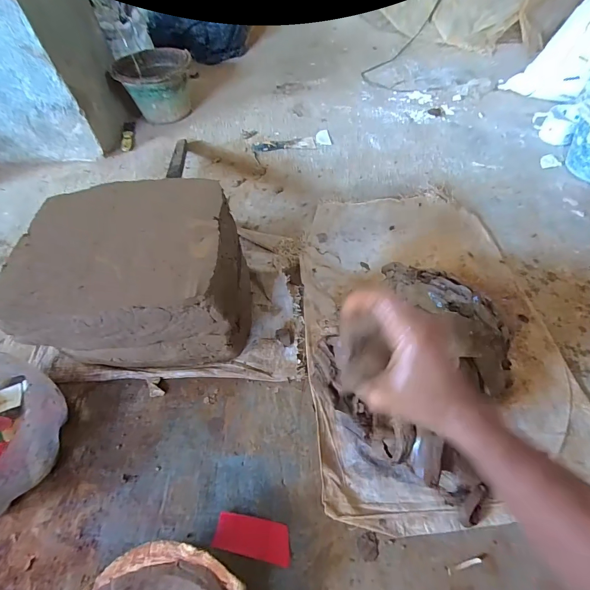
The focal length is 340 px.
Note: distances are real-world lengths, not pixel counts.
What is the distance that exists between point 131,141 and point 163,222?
74.3 cm

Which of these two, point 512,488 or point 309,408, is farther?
point 309,408

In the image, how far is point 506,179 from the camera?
2.952 ft

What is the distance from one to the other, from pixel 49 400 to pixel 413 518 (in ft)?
1.85

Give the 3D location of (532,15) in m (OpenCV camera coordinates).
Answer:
(0.893, -1.049, 1.279)

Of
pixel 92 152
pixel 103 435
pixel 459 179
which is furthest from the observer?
pixel 92 152

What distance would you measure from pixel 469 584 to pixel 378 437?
0.671ft

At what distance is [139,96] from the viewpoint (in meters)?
1.04

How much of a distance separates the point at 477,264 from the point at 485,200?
0.23 meters

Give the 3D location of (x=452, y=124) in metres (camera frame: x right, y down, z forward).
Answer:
(0.491, -0.533, 1.065)

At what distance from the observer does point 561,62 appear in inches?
40.96

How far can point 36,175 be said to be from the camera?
3.284 feet

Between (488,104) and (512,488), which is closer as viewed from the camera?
(512,488)

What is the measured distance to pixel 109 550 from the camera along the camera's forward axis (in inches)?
18.91

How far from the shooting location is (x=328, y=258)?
766 millimetres

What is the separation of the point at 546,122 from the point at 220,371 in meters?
1.11

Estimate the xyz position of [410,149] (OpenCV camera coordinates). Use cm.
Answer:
(33.8, -42.6, 99.9)

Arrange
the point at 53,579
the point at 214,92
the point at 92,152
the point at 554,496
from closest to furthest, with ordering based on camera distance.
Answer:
the point at 554,496, the point at 53,579, the point at 92,152, the point at 214,92

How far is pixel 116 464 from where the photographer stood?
0.55 m

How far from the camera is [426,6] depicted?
1.40 meters

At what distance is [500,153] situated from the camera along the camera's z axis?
37.82 inches

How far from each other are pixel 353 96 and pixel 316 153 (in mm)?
377
